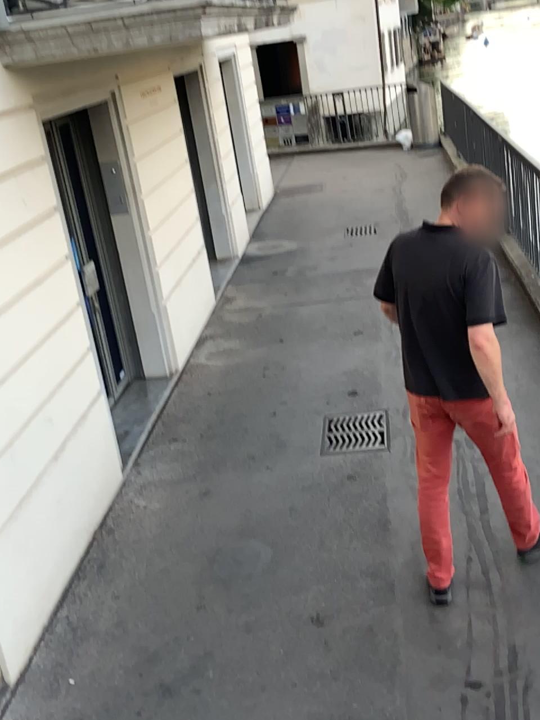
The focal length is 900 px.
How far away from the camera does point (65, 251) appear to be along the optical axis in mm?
4961

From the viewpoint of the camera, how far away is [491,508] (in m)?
4.25

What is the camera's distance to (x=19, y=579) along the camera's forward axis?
400 centimetres

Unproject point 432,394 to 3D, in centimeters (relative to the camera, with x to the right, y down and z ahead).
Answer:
(64, 14, 354)

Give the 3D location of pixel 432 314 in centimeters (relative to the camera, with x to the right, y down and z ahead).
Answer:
(62, -17, 338)

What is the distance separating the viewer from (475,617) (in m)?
3.73

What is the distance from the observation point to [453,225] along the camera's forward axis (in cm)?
337

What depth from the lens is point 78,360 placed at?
4978 mm

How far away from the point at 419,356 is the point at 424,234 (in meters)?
0.48

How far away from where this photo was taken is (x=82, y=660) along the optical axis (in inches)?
153

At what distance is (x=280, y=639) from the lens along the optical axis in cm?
382

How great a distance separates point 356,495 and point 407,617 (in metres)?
1.12

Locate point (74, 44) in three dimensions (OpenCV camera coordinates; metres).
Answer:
(-0.96, -1.55, 4.37)

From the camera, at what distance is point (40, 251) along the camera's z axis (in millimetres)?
4585
